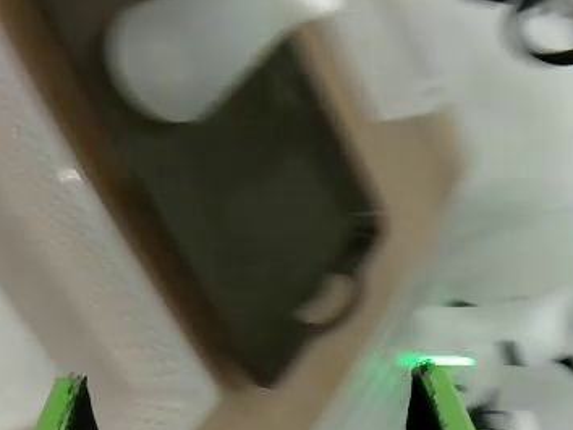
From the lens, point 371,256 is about 702 millimetres away.
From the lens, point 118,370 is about 389 millimetres away.
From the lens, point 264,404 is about 531 millimetres away.
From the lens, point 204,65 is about 423 millimetres away.
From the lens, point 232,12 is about 382 millimetres away.
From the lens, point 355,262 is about 639 millimetres away.
